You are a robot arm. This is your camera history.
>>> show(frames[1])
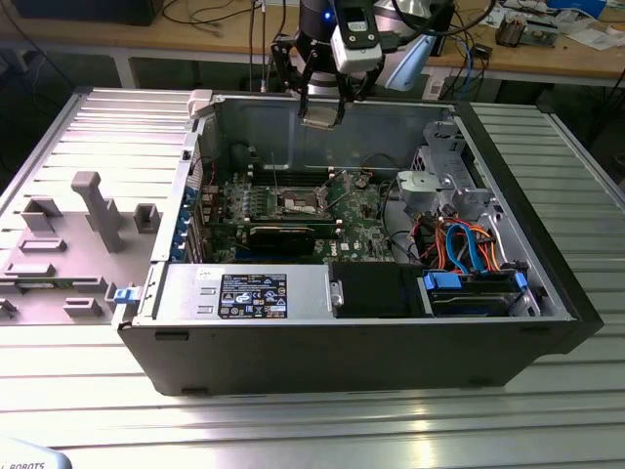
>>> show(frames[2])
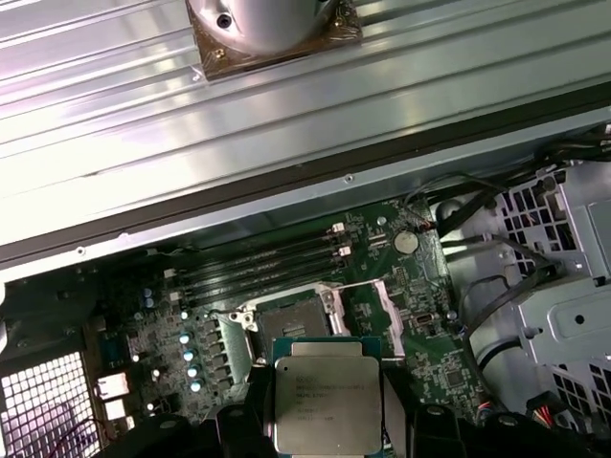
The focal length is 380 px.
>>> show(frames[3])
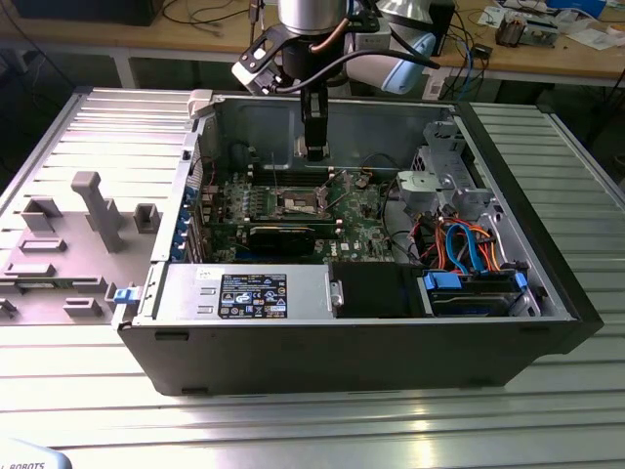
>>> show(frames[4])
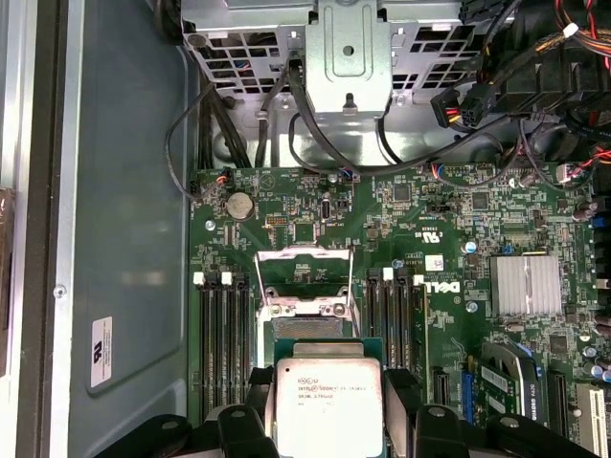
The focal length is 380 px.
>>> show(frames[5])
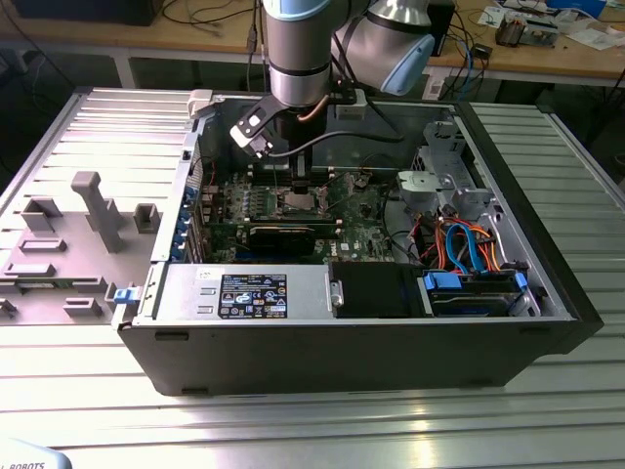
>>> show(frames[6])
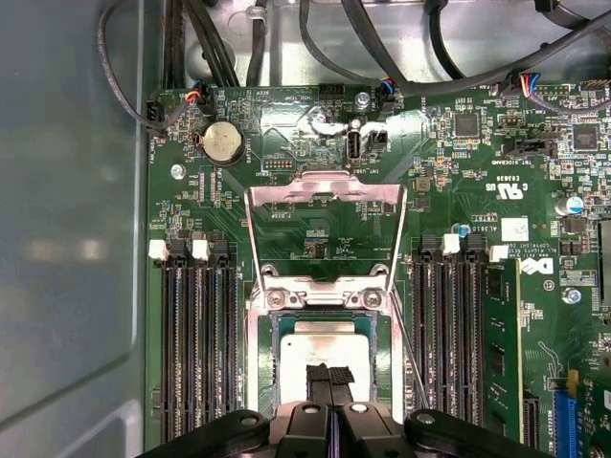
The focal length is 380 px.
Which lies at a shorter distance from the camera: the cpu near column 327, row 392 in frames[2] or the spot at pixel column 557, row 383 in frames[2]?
the cpu near column 327, row 392 in frames[2]

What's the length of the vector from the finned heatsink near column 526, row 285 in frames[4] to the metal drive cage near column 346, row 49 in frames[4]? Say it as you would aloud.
twenty centimetres

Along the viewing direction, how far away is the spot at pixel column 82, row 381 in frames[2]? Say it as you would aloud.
twenty-nine centimetres

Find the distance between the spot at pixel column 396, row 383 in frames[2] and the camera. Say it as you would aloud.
thirteen centimetres

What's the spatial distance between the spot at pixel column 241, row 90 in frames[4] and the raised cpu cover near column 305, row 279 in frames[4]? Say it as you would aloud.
sixteen centimetres

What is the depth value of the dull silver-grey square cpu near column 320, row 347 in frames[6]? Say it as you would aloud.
eighteen centimetres

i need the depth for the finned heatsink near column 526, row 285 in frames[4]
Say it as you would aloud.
twenty-seven centimetres

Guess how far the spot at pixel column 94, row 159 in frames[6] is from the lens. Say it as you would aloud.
fifteen centimetres

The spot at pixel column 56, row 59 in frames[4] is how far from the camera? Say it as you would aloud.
fifteen centimetres

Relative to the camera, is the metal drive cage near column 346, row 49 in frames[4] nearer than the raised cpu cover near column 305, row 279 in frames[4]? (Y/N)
Y

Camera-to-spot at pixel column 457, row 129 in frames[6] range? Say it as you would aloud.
nineteen centimetres

